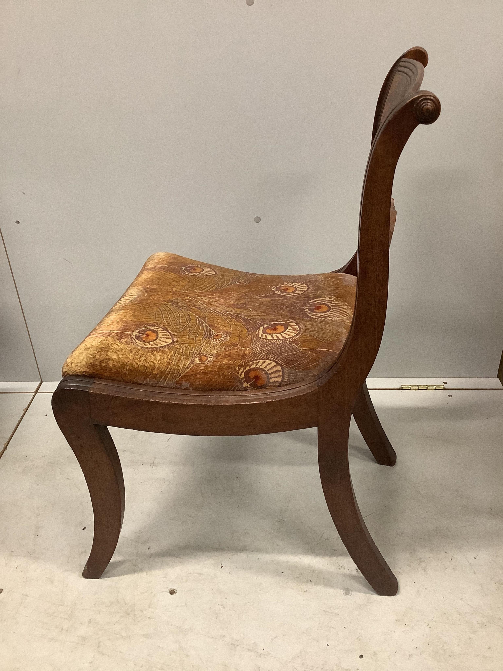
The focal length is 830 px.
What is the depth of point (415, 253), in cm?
183.7
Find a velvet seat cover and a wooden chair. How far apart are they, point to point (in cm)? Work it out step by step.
Velvet seat cover: at (217, 329), depth ~ 132.2 cm
Wooden chair: at (249, 349), depth ~ 126.8 cm
Offset across the image ~ 6.0 cm
Depth offset = 132.2 - 126.8 = 5.4 cm
Total distance = sqrt(offset across the image**2 + depth offset**2) = sqrt(6.0**2 + 5.4**2) = 8.1 cm
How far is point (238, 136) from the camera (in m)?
1.72
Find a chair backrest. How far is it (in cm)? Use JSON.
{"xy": [379, 203], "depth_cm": 109.4}
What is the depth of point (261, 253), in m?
1.85
